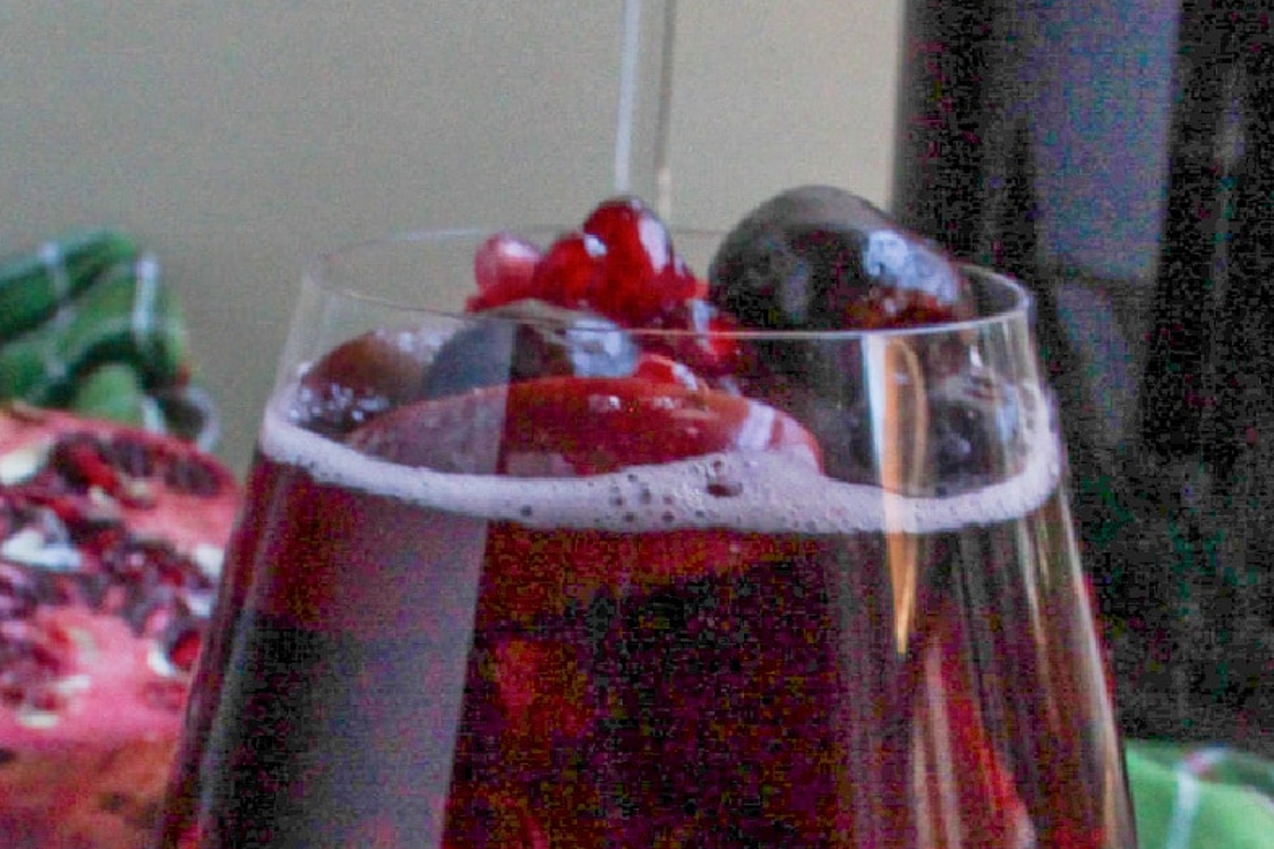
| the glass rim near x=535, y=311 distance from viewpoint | 35.7 cm |
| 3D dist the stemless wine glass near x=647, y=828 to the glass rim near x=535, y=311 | 4.9 cm |
